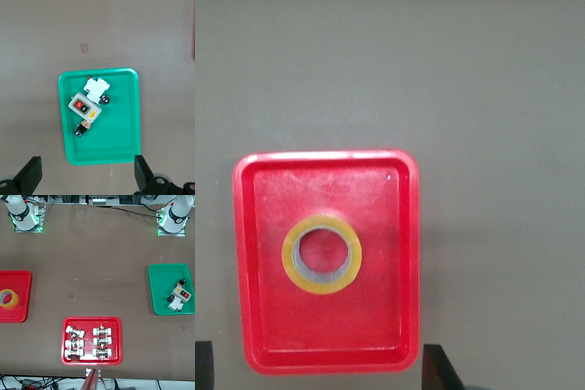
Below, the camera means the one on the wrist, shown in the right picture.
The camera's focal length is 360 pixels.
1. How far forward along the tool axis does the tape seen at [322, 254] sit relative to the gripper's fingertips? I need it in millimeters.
approximately 383 millimeters
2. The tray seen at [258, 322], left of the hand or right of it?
left
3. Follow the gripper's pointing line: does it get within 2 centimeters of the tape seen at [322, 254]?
no
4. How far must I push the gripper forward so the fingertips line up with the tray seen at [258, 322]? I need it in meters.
approximately 0.375 meters
